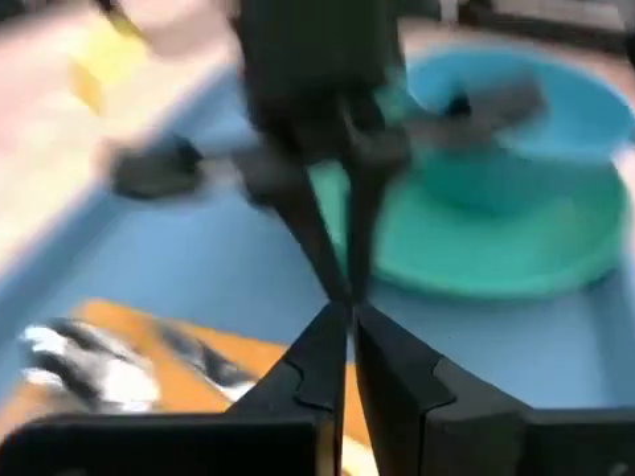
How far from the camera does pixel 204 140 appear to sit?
0.36 m

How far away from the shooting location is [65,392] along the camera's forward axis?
0.619 feet

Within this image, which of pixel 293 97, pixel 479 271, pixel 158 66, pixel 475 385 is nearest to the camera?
pixel 475 385

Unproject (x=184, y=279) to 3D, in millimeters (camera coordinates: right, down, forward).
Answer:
(-82, 26, 261)

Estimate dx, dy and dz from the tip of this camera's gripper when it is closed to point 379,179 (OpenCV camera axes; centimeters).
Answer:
(1.8, -4.3, 6.1)

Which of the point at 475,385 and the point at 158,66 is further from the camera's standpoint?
the point at 158,66

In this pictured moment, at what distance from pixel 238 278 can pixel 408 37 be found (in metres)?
0.45

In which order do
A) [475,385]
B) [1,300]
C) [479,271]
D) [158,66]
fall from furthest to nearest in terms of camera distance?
[158,66] → [479,271] → [1,300] → [475,385]

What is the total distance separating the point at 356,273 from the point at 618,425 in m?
0.15

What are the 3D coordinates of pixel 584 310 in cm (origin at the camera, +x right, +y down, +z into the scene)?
(16.0, 4.3, 26.1)

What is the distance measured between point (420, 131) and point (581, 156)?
0.12 m

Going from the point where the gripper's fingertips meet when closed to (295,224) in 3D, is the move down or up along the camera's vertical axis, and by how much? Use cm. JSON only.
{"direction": "up", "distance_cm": 2.6}

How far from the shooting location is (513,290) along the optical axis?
235 mm

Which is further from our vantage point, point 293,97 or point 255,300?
point 255,300

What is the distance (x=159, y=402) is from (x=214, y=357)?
33 millimetres

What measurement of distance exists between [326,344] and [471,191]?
233 millimetres

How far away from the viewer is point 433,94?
0.31m

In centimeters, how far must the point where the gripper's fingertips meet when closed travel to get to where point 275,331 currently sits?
13.6

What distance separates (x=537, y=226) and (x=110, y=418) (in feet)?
1.03

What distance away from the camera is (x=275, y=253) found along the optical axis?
11.07 inches

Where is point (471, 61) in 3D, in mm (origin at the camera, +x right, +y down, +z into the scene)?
(115, -132, 324)

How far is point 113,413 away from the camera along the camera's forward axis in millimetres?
186

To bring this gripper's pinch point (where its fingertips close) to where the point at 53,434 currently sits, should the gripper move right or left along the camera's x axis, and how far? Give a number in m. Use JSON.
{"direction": "left", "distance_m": 0.029}

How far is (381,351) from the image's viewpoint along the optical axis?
7.8 centimetres

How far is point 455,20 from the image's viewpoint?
1.884 feet

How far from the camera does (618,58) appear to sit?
542 mm

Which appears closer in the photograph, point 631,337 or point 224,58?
point 631,337
